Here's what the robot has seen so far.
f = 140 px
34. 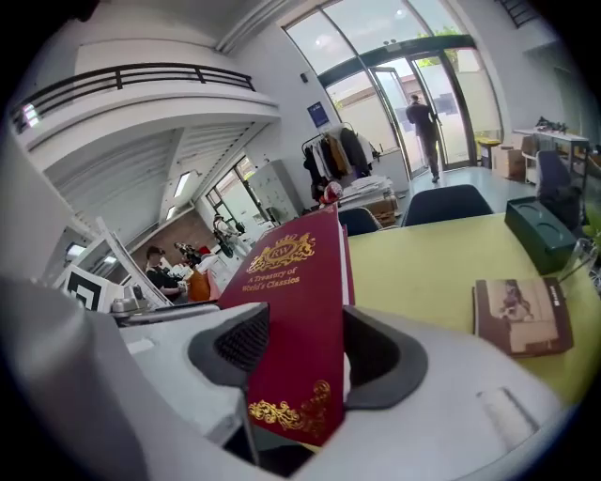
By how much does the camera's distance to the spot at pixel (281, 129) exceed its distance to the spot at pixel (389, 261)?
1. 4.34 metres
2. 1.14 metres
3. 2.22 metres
3
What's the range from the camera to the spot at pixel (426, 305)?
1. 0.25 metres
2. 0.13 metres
1
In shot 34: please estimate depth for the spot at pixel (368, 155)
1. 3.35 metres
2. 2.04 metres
2
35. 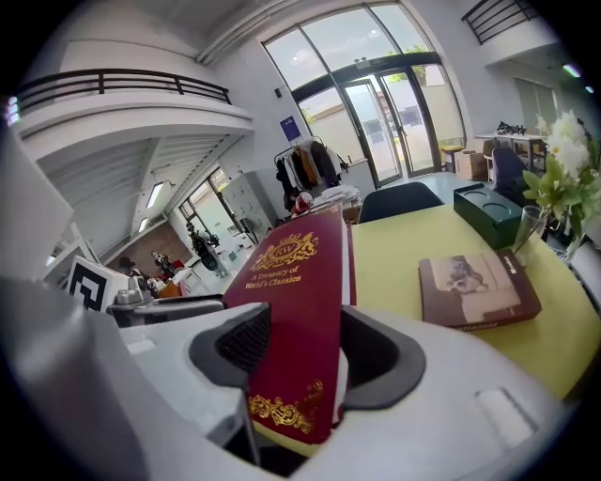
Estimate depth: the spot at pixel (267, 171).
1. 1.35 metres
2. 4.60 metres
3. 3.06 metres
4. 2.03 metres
3
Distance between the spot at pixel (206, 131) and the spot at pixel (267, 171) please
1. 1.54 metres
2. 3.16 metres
1
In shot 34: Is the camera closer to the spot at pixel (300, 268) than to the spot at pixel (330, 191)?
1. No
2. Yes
2
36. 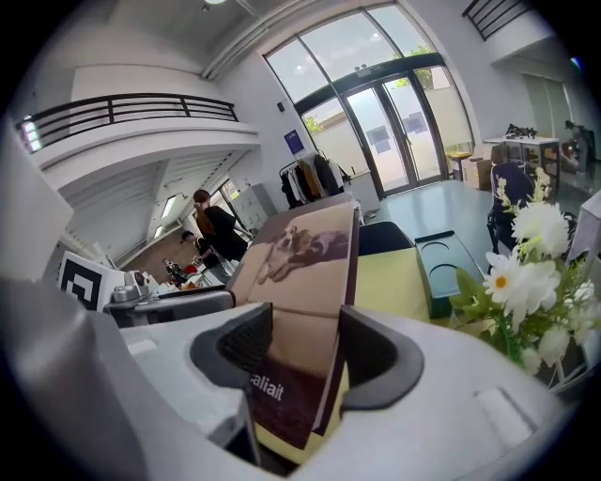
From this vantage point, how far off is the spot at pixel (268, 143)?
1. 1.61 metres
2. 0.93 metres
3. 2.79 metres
3
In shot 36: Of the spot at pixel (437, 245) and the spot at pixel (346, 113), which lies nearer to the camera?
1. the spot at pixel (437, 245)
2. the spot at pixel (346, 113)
1
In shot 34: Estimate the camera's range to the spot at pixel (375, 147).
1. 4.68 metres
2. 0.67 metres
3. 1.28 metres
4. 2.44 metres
4
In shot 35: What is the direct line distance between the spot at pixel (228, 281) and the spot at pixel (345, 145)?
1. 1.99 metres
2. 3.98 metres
2
